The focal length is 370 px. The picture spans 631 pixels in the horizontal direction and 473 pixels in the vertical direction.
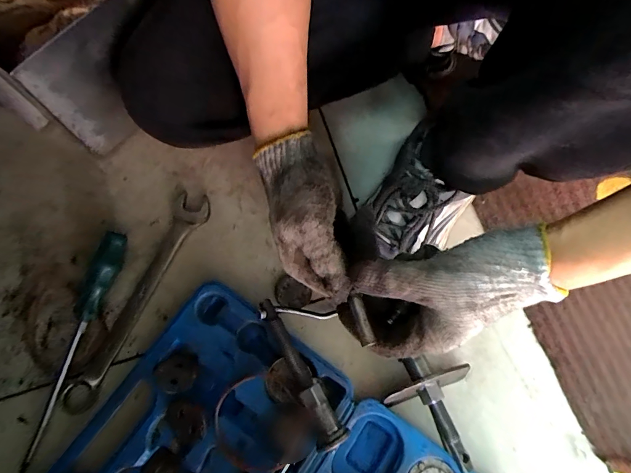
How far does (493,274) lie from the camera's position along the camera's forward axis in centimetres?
25.1

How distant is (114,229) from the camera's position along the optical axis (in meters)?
0.44

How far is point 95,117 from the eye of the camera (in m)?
0.41

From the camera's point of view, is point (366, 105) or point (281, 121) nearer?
point (281, 121)

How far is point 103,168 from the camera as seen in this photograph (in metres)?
0.46

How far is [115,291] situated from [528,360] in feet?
1.51

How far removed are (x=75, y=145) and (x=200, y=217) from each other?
188 millimetres

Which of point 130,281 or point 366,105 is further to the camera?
point 366,105

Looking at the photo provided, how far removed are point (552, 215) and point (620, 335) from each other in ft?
0.49

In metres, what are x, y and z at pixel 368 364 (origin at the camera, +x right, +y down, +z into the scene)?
(0.060, 0.145, 0.423)

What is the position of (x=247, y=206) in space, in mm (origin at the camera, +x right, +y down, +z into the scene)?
(-83, -37, 457)

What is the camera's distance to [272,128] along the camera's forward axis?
30.2 cm

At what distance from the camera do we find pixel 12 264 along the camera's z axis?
1.370ft

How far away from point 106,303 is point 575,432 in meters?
0.52

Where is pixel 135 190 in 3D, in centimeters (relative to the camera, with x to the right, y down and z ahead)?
(-22.0, -5.7, 45.8)

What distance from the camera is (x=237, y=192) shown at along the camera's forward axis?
1.514 ft

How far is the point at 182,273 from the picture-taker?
1.413 ft

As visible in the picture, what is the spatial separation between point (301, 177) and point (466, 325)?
0.530 ft

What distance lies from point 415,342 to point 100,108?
0.40 metres

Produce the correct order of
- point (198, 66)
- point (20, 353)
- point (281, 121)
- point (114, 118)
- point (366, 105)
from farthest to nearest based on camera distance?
point (366, 105)
point (114, 118)
point (20, 353)
point (198, 66)
point (281, 121)

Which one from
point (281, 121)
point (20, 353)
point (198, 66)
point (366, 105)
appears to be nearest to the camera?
point (281, 121)

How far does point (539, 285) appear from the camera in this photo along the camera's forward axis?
0.24 m

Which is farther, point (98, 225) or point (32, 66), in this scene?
point (98, 225)
